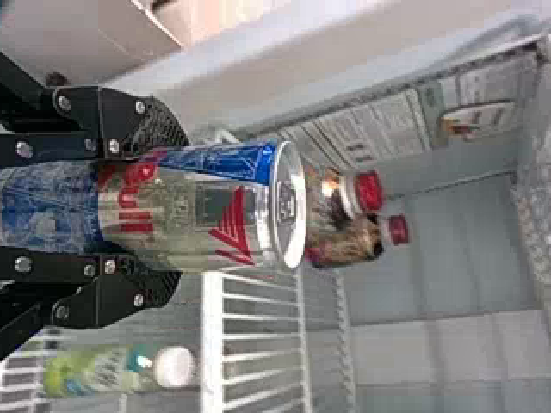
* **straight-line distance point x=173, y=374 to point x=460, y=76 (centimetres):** 39.6
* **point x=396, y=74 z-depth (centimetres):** 30.9
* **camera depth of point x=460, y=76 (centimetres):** 31.0
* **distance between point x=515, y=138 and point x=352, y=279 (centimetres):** 31.7
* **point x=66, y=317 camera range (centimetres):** 12.1
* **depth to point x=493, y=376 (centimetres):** 46.8
